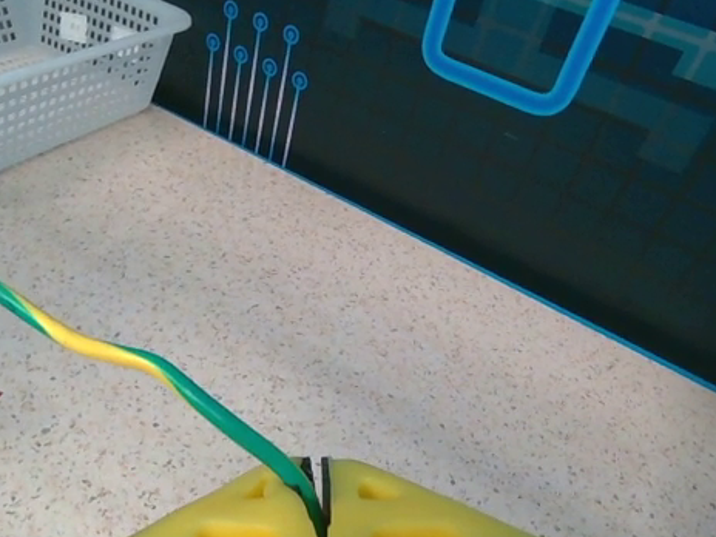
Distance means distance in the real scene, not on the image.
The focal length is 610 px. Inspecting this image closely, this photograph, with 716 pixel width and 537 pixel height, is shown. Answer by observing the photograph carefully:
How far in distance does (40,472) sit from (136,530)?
0.064 meters

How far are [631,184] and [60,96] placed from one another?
0.479 metres

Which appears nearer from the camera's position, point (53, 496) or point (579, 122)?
point (53, 496)

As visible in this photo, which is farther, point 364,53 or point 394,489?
point 364,53

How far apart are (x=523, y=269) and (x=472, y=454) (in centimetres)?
21.9

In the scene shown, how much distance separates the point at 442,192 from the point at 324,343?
204 millimetres

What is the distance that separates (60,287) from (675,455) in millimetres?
457

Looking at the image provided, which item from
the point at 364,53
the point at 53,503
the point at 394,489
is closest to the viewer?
the point at 394,489

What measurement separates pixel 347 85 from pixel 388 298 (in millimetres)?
209

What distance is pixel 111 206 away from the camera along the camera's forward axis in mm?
511

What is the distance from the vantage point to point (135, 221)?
1.647 ft

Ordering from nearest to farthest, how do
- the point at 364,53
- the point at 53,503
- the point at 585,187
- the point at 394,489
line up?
the point at 394,489 < the point at 53,503 < the point at 585,187 < the point at 364,53

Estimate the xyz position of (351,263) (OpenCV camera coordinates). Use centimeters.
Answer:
(-0.7, -0.5, 52.4)

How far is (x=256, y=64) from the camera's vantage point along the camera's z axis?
60.3 cm

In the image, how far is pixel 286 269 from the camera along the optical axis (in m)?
0.500

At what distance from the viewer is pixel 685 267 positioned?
0.494 m

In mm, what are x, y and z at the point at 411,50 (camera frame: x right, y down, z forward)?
(45, -186, 519)

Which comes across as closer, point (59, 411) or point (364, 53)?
point (59, 411)

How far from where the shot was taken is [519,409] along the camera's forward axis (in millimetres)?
439

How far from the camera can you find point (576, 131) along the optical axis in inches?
19.13

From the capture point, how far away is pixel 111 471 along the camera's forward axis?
0.333 metres

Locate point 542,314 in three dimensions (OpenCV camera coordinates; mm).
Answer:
(158, 39, 530)

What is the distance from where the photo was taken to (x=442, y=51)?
50.8 cm
